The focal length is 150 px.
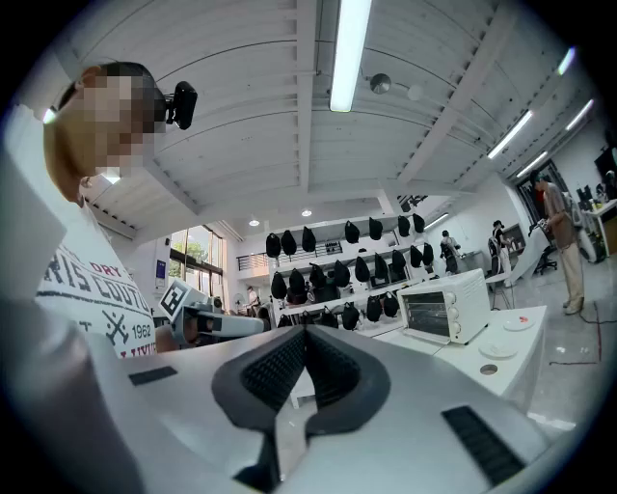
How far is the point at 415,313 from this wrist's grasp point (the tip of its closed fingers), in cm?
89.8

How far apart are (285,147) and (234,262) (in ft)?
19.019

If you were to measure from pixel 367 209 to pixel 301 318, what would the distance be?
4733 mm

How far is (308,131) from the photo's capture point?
129.3cm

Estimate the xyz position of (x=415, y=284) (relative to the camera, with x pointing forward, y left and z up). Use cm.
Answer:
(142.8, -121.5, -37.3)

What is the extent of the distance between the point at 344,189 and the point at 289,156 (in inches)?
43.33

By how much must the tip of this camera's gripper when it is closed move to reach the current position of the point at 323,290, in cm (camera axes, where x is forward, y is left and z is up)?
(135.4, -15.7, -35.3)

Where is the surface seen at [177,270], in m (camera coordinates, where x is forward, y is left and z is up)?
(3.744, 4.243, -0.618)

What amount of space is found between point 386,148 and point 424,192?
60.93 inches

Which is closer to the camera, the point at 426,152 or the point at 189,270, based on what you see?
the point at 426,152

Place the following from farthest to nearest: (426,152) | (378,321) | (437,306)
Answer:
(426,152) → (378,321) → (437,306)

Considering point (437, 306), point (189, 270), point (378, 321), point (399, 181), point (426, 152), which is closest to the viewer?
point (437, 306)

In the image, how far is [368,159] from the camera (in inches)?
78.96

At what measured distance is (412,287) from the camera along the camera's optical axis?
0.741m

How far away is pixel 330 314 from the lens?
1.283 metres

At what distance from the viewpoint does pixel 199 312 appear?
192mm

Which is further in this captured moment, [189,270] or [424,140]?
[189,270]

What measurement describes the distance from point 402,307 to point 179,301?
0.997 meters

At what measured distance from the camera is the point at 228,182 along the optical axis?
1933 millimetres

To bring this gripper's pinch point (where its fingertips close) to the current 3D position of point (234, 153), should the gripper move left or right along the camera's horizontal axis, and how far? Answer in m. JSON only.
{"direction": "left", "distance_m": 0.926}

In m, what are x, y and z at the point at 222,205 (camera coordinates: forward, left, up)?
(2.245, 1.507, 0.810)

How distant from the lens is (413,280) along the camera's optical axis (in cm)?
144.3

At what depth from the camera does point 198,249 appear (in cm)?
476.5

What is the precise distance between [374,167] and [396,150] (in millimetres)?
471

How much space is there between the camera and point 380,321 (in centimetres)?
140.9

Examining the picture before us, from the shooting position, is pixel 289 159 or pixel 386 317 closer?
pixel 386 317

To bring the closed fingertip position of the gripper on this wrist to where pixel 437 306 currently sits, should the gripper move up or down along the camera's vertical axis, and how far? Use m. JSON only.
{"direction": "down", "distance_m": 0.203}
